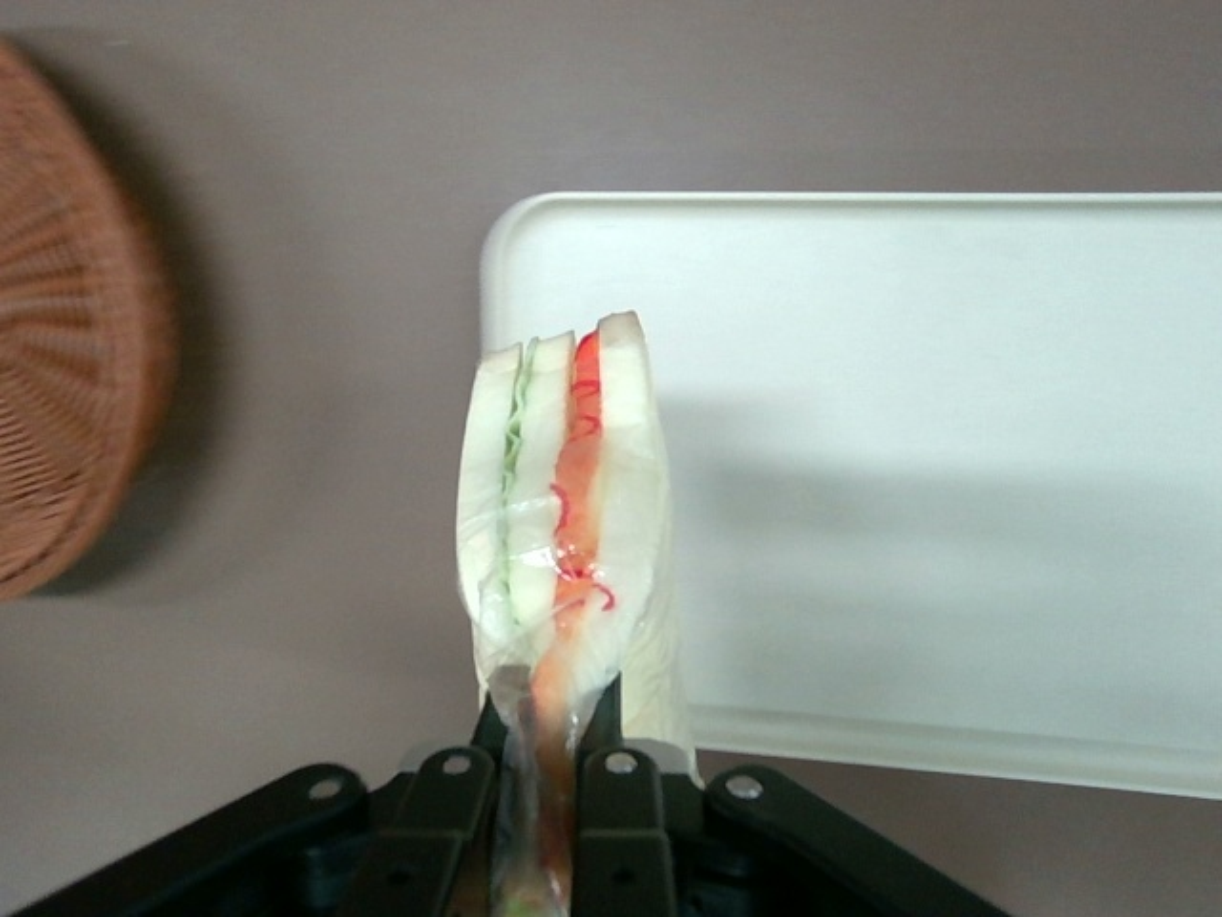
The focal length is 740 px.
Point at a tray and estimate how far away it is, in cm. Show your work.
Location: (955, 459)
Edge pixels: (851, 193), (851, 763)
Apparent size = 763 - 193 = 570 px
Real size ~ 27.0 cm
Distance = focal length * real size / apparent size = 740 * 27.0 / 570 = 35.1 cm
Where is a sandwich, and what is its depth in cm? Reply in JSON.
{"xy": [562, 516], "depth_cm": 14.8}
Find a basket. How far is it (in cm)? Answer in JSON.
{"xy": [77, 344], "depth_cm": 37.1}
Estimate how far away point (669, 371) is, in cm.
34.4
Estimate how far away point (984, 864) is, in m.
0.372
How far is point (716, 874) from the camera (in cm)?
10.7
